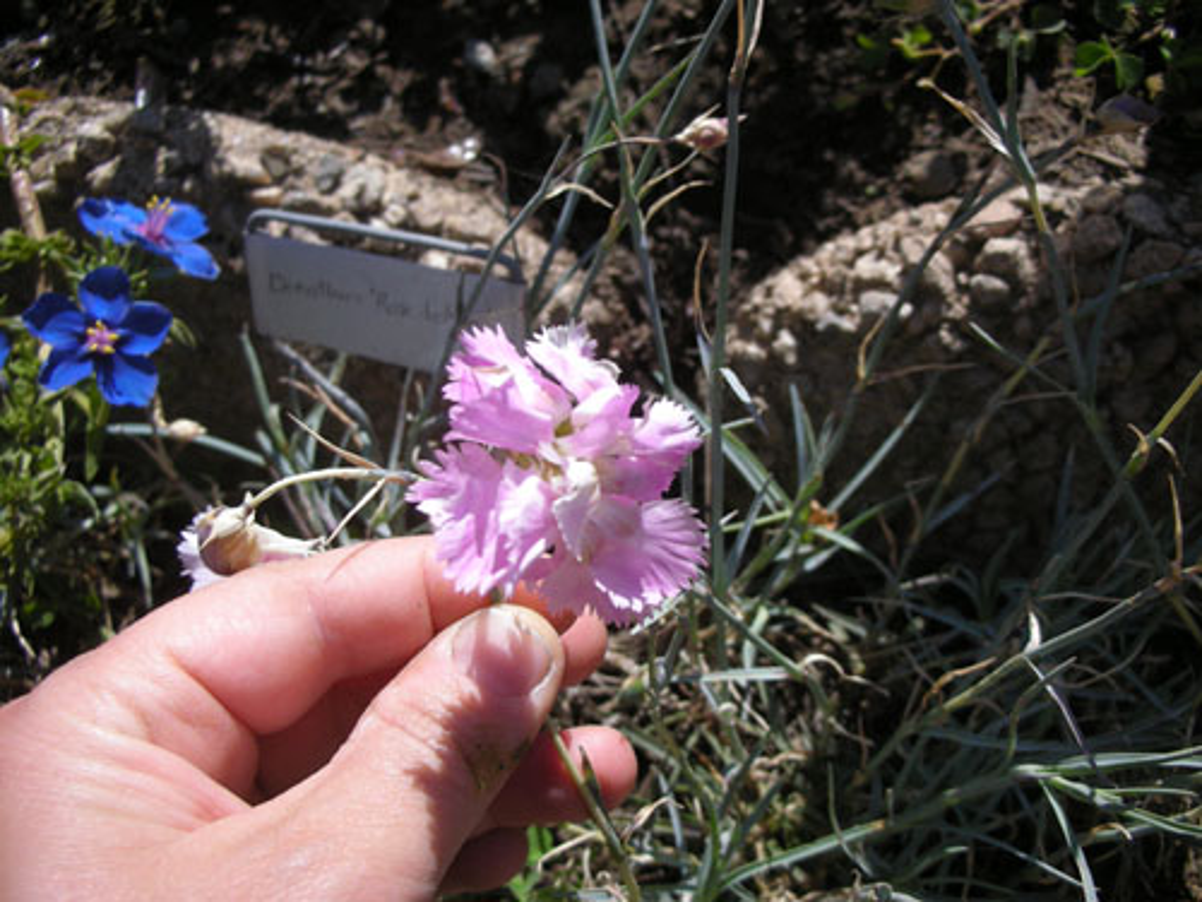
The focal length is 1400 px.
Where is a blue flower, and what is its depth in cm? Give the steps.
Pixel: (102, 337)
Edge pixels: (34, 301), (157, 371)
Span in the image = √((157 - 34)² + (371 - 301)²) = 142 px
Real span ≈ 2.9 cm
Depth = focal length · real span / span in the image = 1400 · 2.9 / 142 = 28.6 cm
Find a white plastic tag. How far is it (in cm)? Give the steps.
Pixel: (371, 301)
Edge pixels: (251, 282), (520, 323)
Span in the image = √((520 - 251)² + (323 - 282)²) = 272 px
Real span ≈ 6.1 cm
Depth = focal length · real span / span in the image = 1400 · 6.1 / 272 = 31.4 cm
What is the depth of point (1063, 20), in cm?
32.9
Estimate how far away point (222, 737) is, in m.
0.231
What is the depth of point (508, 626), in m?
0.212
